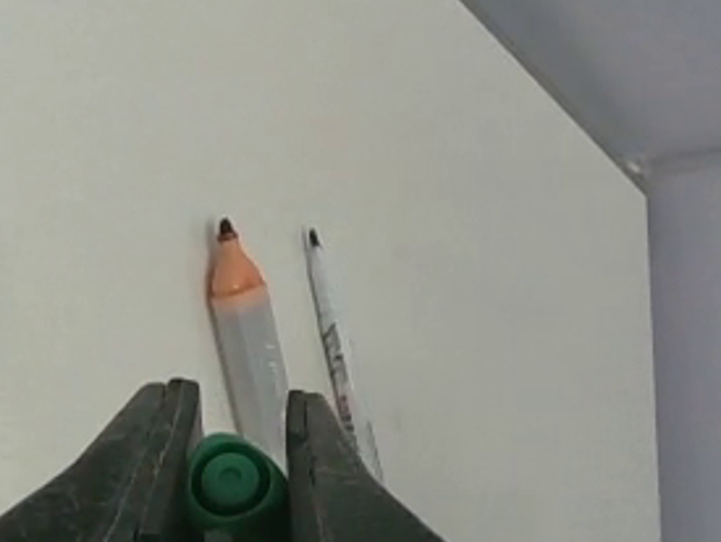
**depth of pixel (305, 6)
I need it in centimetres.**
42.9 centimetres

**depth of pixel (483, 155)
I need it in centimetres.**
58.3 centimetres

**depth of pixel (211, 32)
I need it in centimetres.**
36.8 centimetres

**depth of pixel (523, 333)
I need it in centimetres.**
60.7 centimetres

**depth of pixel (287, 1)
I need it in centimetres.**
41.7 centimetres

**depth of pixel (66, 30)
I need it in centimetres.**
30.3 centimetres

